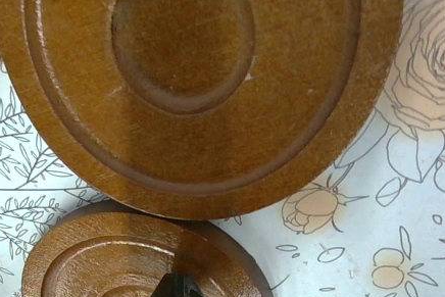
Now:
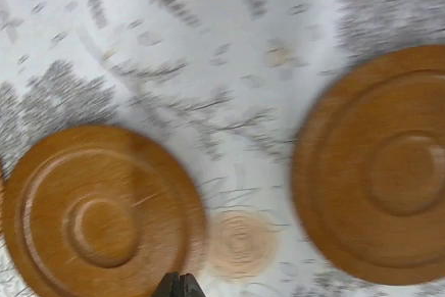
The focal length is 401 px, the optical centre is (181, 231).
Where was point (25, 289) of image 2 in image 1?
[49, 147]
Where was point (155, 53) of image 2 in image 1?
out of view
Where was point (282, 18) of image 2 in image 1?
out of view
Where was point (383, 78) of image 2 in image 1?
out of view
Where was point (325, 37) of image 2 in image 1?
out of view
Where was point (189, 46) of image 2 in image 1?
out of view
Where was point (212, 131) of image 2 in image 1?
out of view
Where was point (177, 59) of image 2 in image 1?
out of view
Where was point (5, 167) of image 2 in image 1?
out of view
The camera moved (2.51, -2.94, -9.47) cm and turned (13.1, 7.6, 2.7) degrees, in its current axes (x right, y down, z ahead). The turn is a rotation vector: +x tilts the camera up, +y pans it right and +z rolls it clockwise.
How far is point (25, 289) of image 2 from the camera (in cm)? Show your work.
Same point in image 1: (49, 147)
Lens distortion: small
With the camera's turn undone = (49, 147) rotated by (-13.1, -7.6, -2.7) degrees = (-12, 246)
Parallax in y = 246 - 289 = -43 px
Pixels from centre = 246 - 231 = 15 px
Depth = (focal length * move down - pixels from centre * move ahead) / parallax = (401 * (-2.94) - 15 * (-9.47)) / (-43) = (-1178.94 - (-142.05)) / (-43) = -1036.89 / (-43) = 24.1 cm
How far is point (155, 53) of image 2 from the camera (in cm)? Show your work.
Same point in image 1: out of view, so can't triangulate
Depth by eye ≈ 18.6 cm
